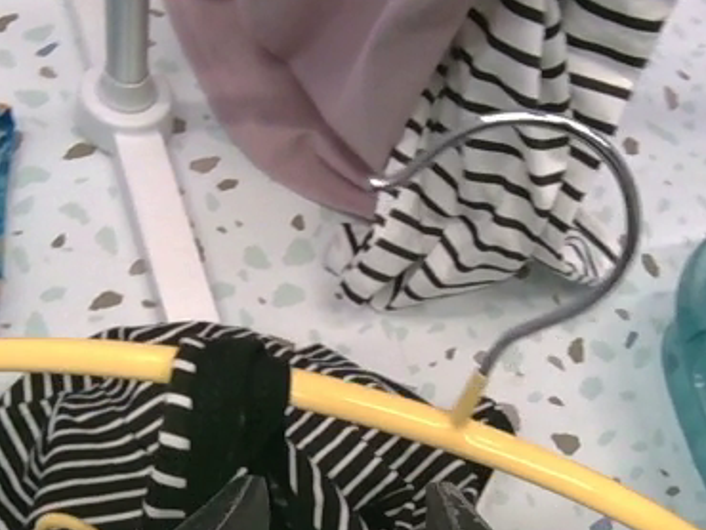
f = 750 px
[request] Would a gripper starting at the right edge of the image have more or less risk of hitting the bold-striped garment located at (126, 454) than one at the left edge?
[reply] Less
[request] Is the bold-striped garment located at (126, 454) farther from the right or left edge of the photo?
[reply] Right
